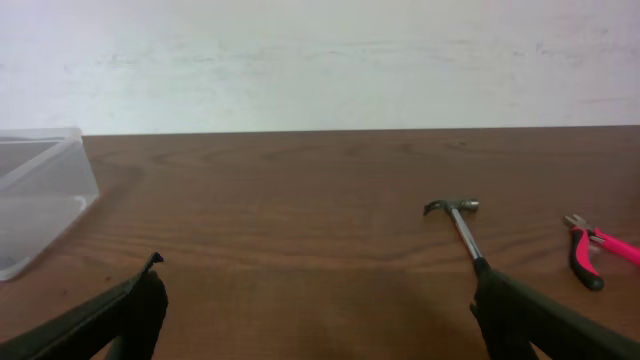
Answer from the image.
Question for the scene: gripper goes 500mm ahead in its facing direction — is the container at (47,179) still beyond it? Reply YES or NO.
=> NO
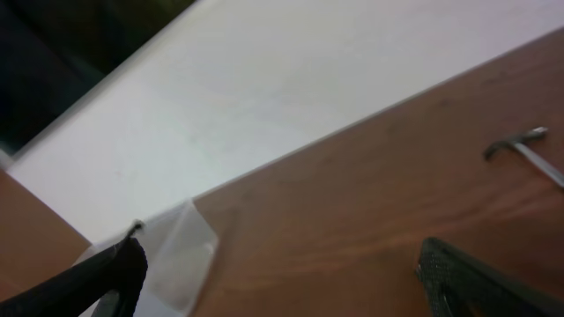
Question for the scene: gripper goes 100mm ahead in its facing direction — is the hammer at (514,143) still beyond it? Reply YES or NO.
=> YES
